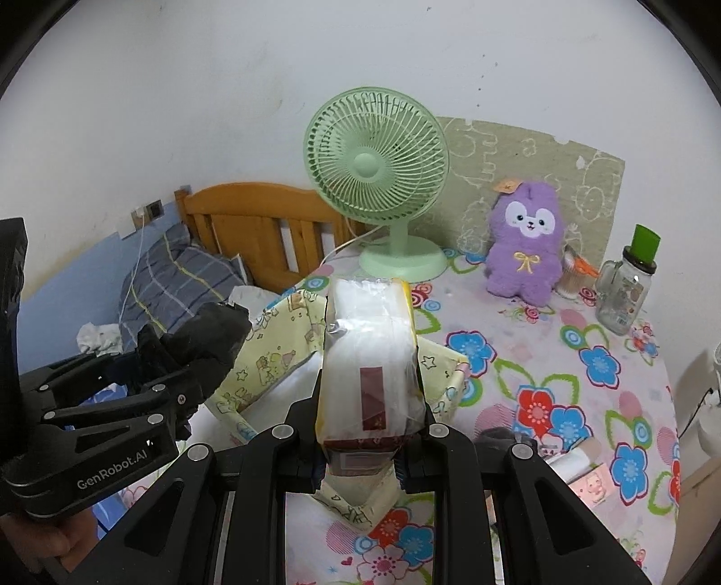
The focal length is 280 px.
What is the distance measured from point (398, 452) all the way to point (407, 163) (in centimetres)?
34.4

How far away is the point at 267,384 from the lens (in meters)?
0.29

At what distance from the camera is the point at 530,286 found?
0.39 metres

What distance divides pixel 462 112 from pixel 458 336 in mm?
414

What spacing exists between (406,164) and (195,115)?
0.96m

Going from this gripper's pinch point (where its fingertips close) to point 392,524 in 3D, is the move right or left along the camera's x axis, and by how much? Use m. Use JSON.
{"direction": "right", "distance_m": 0.029}

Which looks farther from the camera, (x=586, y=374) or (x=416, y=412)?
(x=586, y=374)

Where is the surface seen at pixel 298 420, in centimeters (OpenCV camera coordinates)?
(-2.0, 3.9, 8.8)

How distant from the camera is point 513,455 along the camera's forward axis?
2.48 inches

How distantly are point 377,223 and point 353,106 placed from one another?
18.9 cm

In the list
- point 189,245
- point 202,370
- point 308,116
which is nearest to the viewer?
point 202,370

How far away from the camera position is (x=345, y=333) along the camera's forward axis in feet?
0.28

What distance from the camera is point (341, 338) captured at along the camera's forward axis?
0.08 meters

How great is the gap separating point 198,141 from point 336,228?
737 millimetres

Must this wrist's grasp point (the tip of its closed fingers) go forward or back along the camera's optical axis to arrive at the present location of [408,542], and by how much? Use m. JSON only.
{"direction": "forward", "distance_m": 0.041}

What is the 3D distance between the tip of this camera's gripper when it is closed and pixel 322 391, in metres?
0.06

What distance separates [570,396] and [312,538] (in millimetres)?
330

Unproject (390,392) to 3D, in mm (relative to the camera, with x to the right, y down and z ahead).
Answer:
(9, 24, 76)

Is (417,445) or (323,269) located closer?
(417,445)

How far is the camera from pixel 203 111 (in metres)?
0.70

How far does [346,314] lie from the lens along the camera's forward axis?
0.09 meters

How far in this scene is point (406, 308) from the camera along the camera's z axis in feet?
0.30

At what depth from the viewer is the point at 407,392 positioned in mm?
77

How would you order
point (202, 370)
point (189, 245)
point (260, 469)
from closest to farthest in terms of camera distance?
point (260, 469) → point (202, 370) → point (189, 245)

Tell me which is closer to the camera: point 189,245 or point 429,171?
point 429,171

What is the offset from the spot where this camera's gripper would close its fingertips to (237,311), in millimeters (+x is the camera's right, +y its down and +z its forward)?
(-78, -35, 36)

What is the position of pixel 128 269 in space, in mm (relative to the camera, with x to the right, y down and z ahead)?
(-1015, -173, 901)
